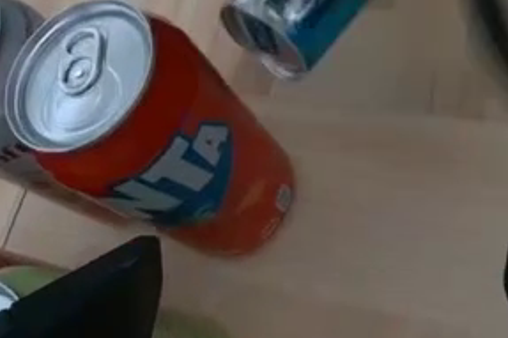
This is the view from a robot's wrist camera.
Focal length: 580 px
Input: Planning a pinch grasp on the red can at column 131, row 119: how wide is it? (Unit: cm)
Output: around 6.0 centimetres
